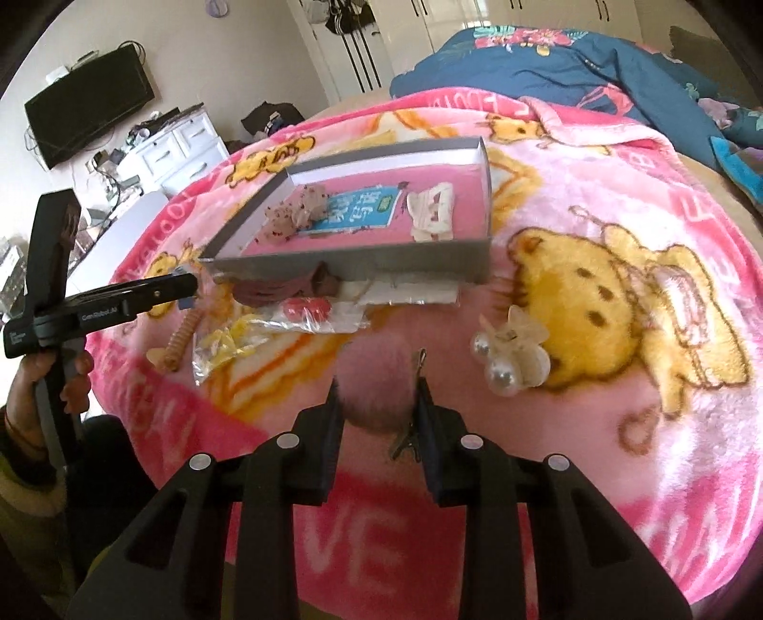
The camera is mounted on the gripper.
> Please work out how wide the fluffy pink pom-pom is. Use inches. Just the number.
1.1
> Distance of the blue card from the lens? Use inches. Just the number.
12.1
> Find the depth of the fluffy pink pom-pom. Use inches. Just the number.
4.1
